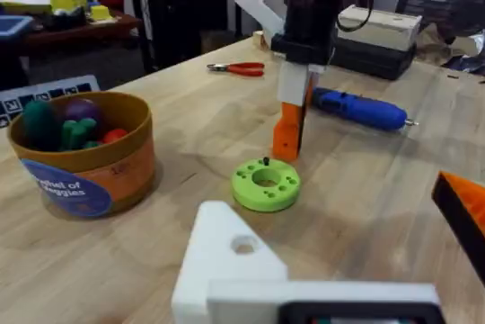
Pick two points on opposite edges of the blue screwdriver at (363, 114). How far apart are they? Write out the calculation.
Actual size ≈ 4.5 cm
Edges: (361, 123), (368, 98)
Apparent size = √((368 - 361)² + (123 - 98)²) = 26 px
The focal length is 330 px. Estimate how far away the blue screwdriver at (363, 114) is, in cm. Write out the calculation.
Distance = focal length · actual size / apparent size = 330 · 4.5 / 26 = 57.1 cm
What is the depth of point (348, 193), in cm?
43.9
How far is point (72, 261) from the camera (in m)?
0.33
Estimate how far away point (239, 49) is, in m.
0.90
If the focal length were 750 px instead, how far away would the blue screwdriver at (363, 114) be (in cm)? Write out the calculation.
Distance = focal length · actual size / apparent size = 750 · 4.5 / 26 = 129.8 cm
